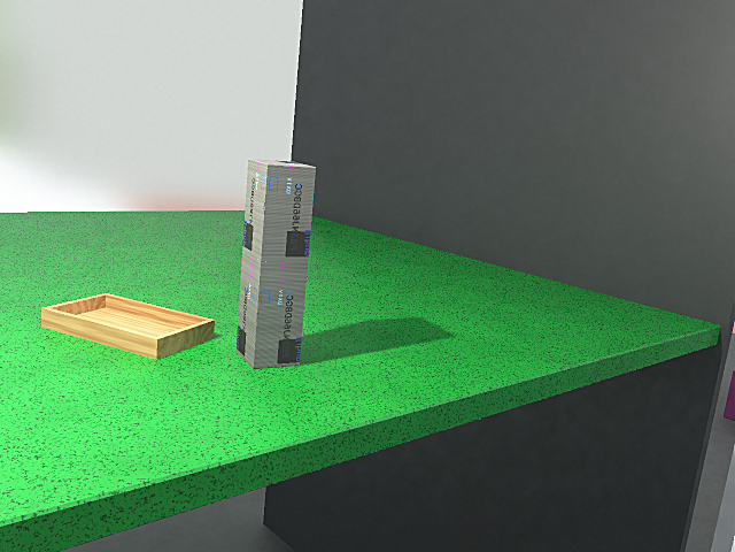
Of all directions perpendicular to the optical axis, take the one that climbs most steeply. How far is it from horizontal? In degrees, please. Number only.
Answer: 78
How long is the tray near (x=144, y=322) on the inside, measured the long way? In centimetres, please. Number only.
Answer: 13.6
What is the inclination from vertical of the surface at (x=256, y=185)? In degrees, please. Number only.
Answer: 0
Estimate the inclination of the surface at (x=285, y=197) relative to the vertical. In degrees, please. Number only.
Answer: 0
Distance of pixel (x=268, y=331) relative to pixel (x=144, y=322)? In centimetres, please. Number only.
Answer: 16.8
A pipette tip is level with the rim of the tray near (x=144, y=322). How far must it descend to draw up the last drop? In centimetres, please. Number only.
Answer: 1.4
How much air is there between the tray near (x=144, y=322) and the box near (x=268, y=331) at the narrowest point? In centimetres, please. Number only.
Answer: 4.2
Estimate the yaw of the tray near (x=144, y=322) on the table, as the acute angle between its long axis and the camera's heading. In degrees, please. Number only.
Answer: 66
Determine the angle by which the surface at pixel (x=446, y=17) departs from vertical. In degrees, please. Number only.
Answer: 0
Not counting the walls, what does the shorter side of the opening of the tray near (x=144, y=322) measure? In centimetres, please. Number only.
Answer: 7.5
